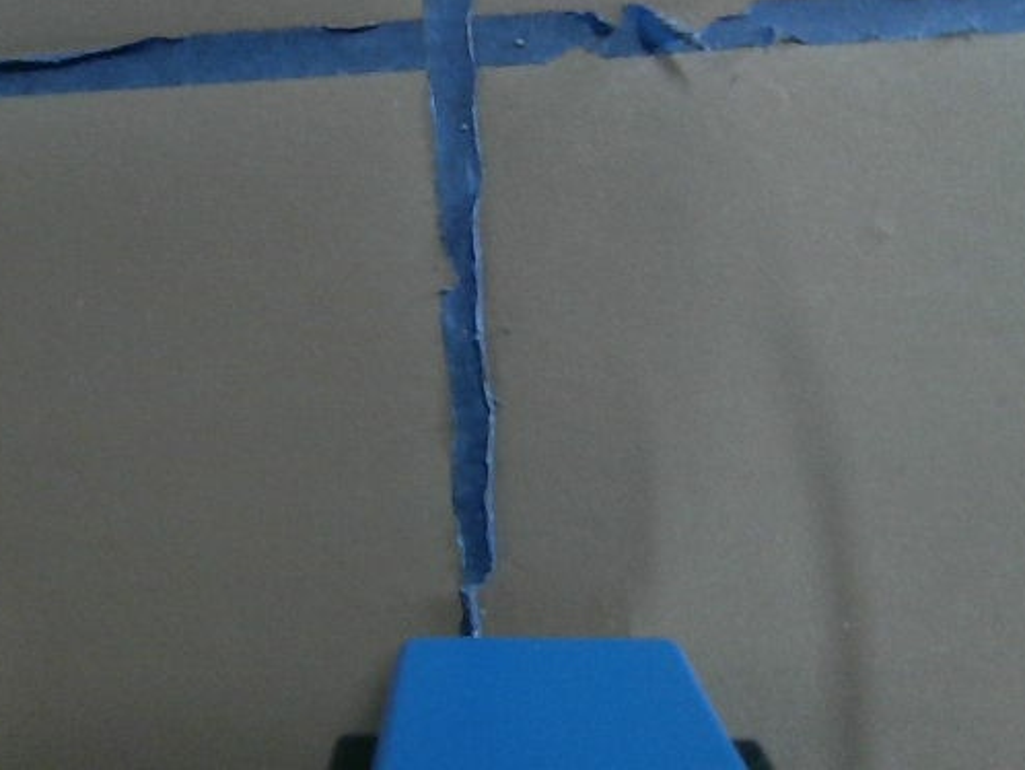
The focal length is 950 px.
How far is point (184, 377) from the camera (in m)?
0.185
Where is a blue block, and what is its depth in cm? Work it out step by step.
Position in the image: (474, 703)
Endpoints: (390, 704), (709, 704)
Size in pixels = 709 - 390 = 319 px
True size ≈ 4.7 cm
Depth = focal length · true size / size in pixels = 950 · 4.7 / 319 = 14.0 cm
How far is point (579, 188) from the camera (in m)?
0.184
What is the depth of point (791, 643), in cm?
18.4
